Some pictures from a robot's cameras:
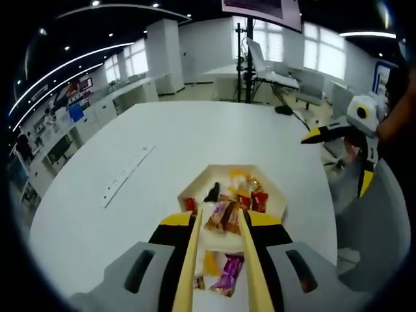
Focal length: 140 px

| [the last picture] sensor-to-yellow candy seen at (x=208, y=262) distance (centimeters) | 17 |
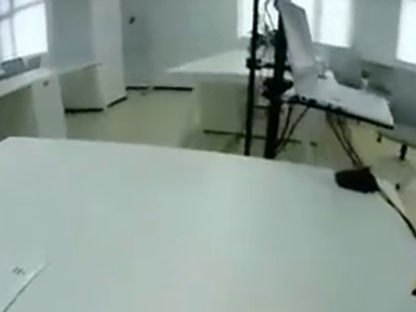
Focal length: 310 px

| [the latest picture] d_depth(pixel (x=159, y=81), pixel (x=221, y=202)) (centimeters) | 409 |
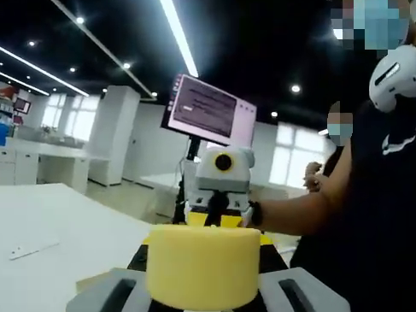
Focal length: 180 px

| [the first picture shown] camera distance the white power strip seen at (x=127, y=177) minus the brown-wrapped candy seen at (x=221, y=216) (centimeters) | 12 |
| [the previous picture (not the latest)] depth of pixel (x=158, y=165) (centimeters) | 69 |
